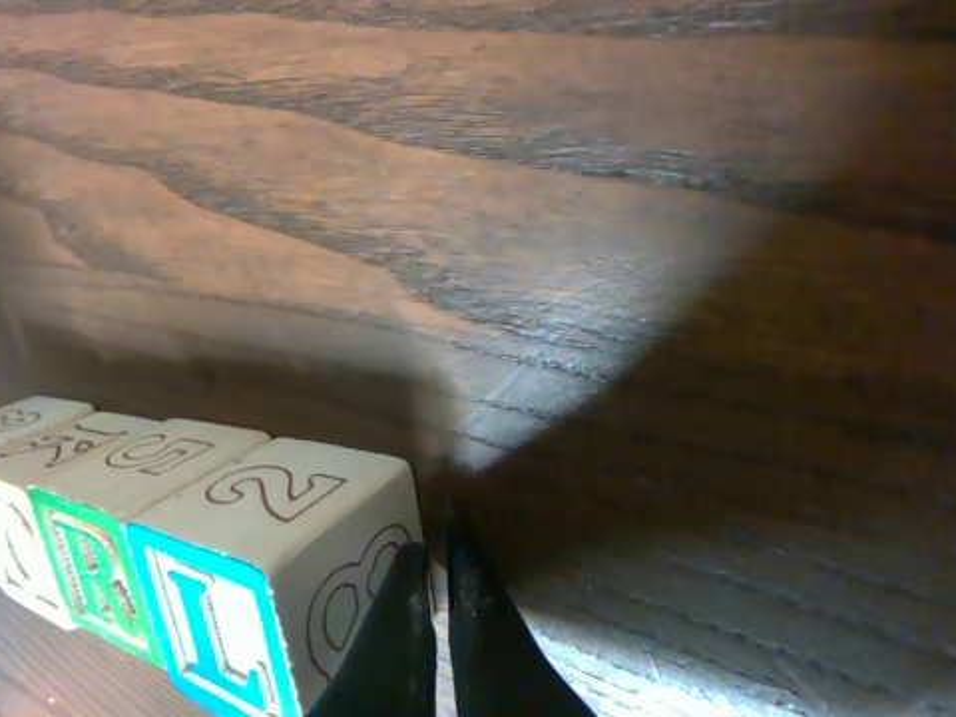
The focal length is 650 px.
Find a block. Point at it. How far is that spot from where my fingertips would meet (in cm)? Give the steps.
Where the fingertips would meet: at (414, 593), depth: about 9.5 cm
Block: at (265, 548), depth: about 8.1 cm
Ahead = object depth - fingertip depth = 8.1 - 9.5 = -1.4 cm
Right of the fingertips: about -1.9 cm
Down from the fingertips: about -1.1 cm
Total distance = sqrt(ahead^2 + right^2 + down^2) = sqrt((-1.4)^2 + (-1.9)^2 + (-1.1)^2) = 2.6 cm
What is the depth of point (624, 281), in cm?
7.1
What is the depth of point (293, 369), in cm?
10.7
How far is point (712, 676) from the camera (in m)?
0.080
